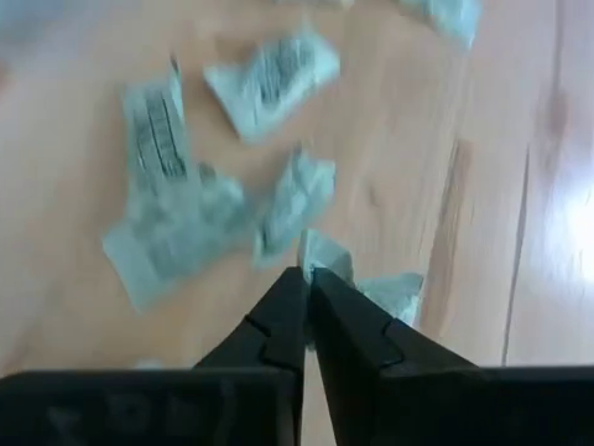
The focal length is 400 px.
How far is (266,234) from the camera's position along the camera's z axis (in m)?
0.141

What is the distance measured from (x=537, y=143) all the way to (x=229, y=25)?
6.60 inches

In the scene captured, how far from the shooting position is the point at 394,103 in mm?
191

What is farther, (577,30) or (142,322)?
(577,30)

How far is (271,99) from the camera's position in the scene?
0.533 feet

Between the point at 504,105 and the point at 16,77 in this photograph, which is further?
the point at 504,105

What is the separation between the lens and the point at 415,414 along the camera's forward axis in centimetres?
4.5

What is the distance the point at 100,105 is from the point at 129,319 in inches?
3.06

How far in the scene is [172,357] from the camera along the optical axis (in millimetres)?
132

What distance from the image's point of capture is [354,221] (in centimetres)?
16.8

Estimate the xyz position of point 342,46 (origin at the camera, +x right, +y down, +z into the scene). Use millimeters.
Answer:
(21, -82, 189)

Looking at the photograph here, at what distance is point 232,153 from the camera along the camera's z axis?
157 millimetres

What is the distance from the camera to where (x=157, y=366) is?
0.130 meters

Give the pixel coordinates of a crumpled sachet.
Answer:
(361, 283)

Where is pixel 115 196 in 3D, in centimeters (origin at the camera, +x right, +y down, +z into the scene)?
(-6.4, -0.9, 13.8)

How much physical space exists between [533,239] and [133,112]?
18.9 centimetres

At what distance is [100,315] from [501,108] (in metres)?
0.211

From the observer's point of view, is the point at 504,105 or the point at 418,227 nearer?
the point at 418,227
